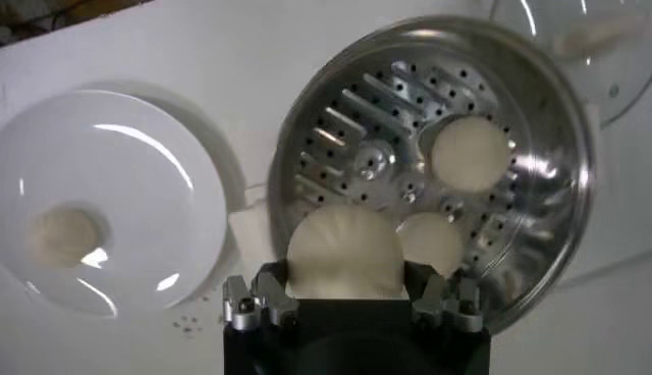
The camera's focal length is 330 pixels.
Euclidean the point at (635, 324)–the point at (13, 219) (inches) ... 41
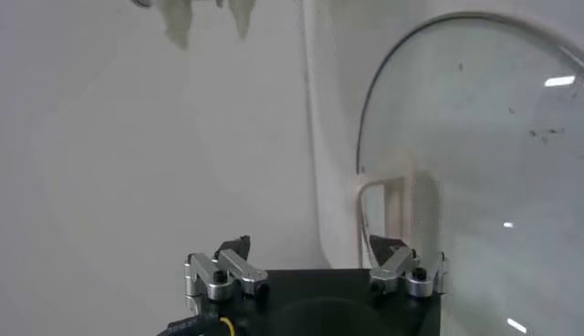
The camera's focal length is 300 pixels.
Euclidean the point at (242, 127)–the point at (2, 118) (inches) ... 16
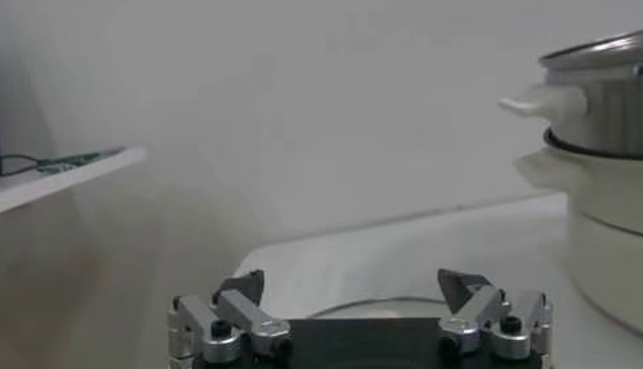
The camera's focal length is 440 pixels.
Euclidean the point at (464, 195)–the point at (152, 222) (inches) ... 21
